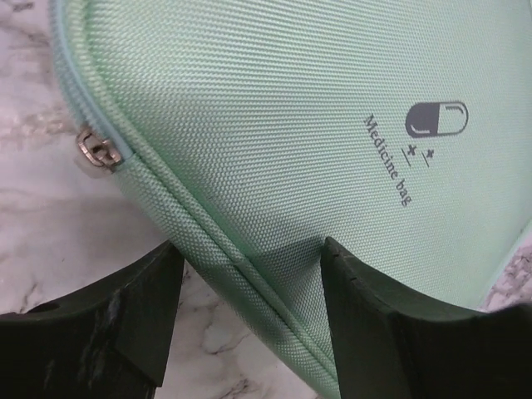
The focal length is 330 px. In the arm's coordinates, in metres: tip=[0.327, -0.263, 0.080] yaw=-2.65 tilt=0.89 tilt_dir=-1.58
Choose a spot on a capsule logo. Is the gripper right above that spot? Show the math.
Capsule logo: pixel (429, 120)
Spot straight below the gripper: (254, 244)
Offset right in the image: about 0.097 m
Offset up in the image: about 0.060 m
Image right, in the arm's axes = (cos(yaw), sin(yaw)) = (cos(-2.65), sin(-2.65)) = (-0.882, -0.472)
Image up, in the arm's axes = (-sin(yaw), cos(yaw)) = (0.472, -0.882)
Move = offset right * image right + offset up * image up = 0.097 * (-0.882, -0.472) + 0.060 * (0.472, -0.882) = (-0.057, -0.099) m
New position = tip + move = (0.327, -0.263) + (-0.057, -0.099) = (0.270, -0.362) m
Distance to move = sqrt((-0.057)^2 + (-0.099)^2) = 0.114 m
Lined up (within 0.02 m)? 0.114 >= 0.02, so no
